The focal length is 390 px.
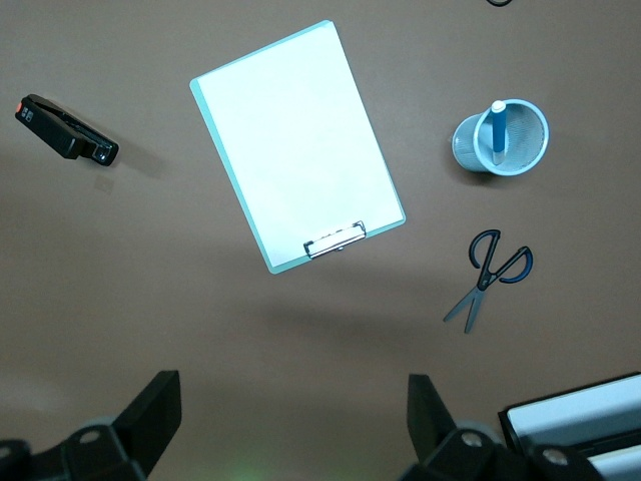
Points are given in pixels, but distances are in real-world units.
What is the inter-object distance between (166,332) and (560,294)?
61.7 centimetres

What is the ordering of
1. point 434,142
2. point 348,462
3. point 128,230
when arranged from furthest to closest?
point 348,462 → point 128,230 → point 434,142

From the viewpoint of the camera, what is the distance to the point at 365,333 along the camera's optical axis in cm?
60.7

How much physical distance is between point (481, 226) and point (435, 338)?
18.5 cm

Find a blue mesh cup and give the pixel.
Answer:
(523,153)

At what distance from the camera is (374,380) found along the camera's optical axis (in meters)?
0.62

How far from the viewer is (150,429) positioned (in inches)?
4.86

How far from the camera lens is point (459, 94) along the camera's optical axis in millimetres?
551

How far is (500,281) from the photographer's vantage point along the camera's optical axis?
585mm

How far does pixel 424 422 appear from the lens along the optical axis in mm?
124

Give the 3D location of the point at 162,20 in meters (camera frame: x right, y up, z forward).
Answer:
(-0.230, 0.318, 0.552)

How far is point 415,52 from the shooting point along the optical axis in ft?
1.79

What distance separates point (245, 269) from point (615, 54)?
0.61 meters

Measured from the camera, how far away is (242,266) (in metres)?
0.60

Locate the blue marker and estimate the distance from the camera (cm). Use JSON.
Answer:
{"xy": [497, 128], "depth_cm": 47.4}

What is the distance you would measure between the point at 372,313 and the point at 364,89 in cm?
33.3

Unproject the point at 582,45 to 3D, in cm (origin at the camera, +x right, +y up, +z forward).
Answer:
(36.2, 27.4, 53.5)

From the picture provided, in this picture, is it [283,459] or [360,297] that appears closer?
[360,297]

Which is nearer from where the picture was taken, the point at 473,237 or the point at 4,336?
the point at 473,237
